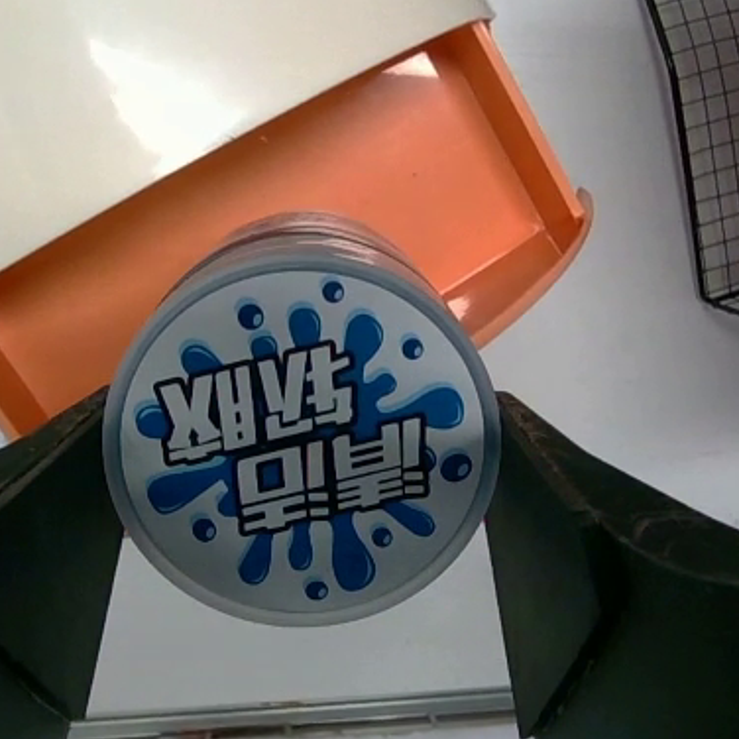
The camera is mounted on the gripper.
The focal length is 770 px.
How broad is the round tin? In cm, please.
6.3 centimeters, roughly.
